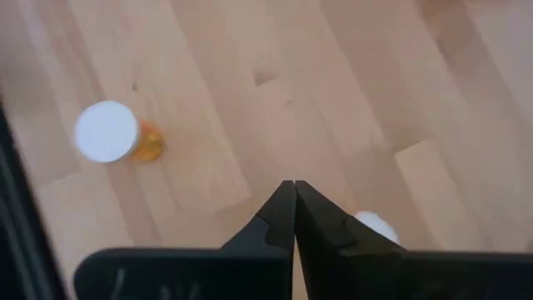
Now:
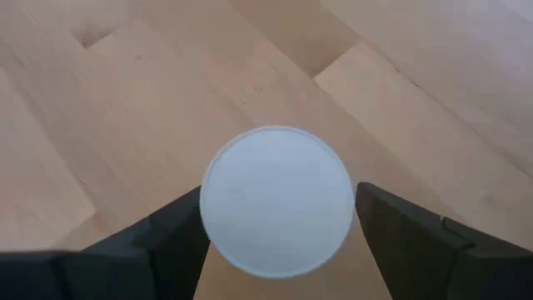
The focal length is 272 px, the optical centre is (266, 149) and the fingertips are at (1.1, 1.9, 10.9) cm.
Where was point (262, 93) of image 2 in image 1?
[361, 154]
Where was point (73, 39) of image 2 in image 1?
[251, 77]
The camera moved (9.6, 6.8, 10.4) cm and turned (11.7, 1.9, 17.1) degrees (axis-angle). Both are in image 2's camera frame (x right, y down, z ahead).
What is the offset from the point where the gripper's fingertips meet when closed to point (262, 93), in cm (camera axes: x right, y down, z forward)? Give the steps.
Same point in image 1: (361, 154)
Lens distortion: small
Without the rotation = (361, 154) rotated by (-11.7, -1.9, -17.1) degrees = (358, 182)
Parallax in x = 358 - 262 = 96 px
Pixels from centre = 358 - 266 = 92 px
Depth = (focal length * move right - pixels from centre * move ahead) / parallax = (272 * 9.6 - 92 * 10.4) / 96 = (2611.2 - 956.8) / 96 = 1654.4 / 96 = 17.2 cm
Right of the camera = (x - centre x) * depth / focal length = (262 - 266) * 17.2 / 272 = -0.3 cm
Down from the camera = (y - centre y) * depth / focal length = (93 - 149) * 17.2 / 272 = -3.5 cm
From the fingertips = (right, down, depth) - fingertips = (-0.3, -3.5, 17.2) - (1.1, 1.9, 10.9) = (-1.4, -5.4, 6.3) cm
Between the fingers? no
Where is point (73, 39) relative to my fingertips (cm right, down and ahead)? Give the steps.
Same point in image 1: (251, 77)
Lens distortion: small
Without the rotation = (251, 77) rotated by (-11.7, -1.9, -17.1) degrees = (231, 142)
Parallax in x = 231 - 73 = 158 px
Pixels from centre = 231 - 266 = -35 px
Depth = (focal length * move right - pixels from centre * move ahead) / parallax = (272 * 9.6 - (-35) * 10.4) / 158 = (2611.2 - (-364)) / 158 = 2975.2 / 158 = 18.8 cm
Right of the camera ~ -13.5 cm
Down from the camera ~ -7.7 cm
From the fingertips = (right, down, depth) - fingertips = (-13.5, -7.7, 18.8) - (1.1, 1.9, 10.9) = (-14.6, -9.6, 7.9) cm
Between the fingers? no
